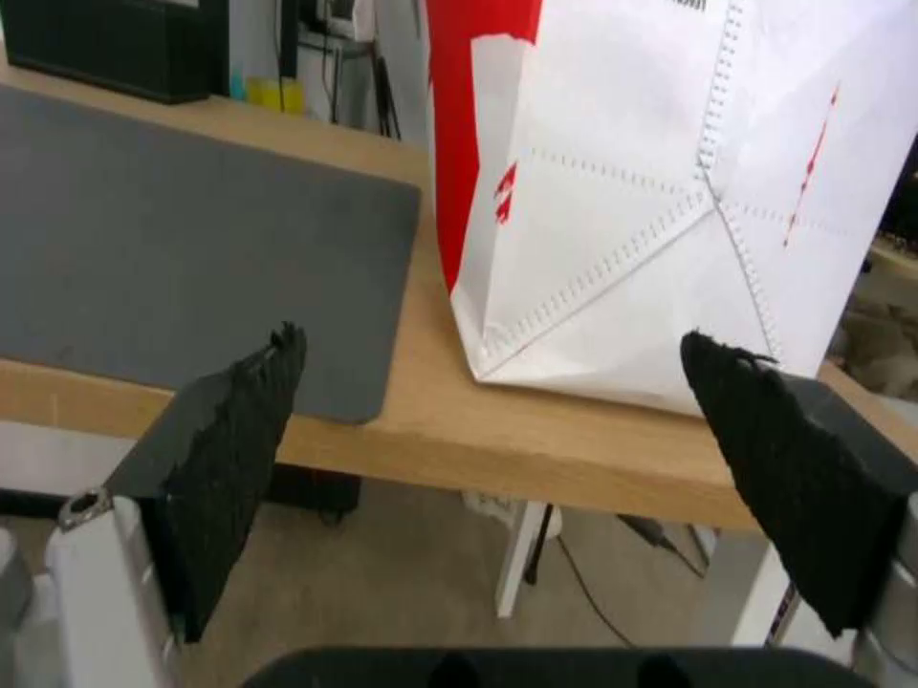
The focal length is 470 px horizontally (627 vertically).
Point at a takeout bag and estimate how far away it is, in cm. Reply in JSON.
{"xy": [622, 181], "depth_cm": 21.9}
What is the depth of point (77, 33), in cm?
58.1
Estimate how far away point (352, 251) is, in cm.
36.2
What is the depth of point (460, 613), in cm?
107.4
